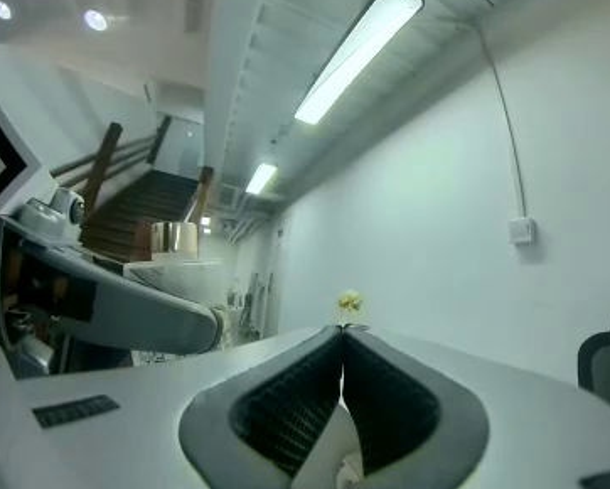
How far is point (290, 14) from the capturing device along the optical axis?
3.446ft

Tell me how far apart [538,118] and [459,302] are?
0.72m

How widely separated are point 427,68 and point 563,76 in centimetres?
81.6

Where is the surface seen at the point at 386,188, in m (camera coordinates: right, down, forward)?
(0.448, -0.305, 1.324)

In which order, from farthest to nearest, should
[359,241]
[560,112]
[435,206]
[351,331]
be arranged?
[359,241], [435,206], [560,112], [351,331]

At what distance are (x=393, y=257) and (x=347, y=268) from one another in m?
0.41

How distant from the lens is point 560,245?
1.702 ft

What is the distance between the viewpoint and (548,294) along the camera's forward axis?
54.3 cm

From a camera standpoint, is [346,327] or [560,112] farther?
[560,112]

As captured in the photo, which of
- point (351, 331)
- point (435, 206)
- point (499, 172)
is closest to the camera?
point (351, 331)

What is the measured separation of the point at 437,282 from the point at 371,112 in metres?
1.25

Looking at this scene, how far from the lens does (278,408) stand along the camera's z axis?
7.8 cm

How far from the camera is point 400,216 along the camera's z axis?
1202 mm

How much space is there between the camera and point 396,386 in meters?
0.08

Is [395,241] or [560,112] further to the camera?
[395,241]

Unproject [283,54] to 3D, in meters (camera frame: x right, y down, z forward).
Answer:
(-0.170, -1.163, 1.321)

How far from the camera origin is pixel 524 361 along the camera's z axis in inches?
22.81

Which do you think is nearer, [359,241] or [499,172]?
[499,172]

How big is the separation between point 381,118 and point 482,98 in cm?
74.8

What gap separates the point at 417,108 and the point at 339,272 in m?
1.10

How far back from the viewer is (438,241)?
0.96 m

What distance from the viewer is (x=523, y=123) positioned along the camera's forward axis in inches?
24.37

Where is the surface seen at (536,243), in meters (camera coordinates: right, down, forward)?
(0.693, 0.029, 0.590)
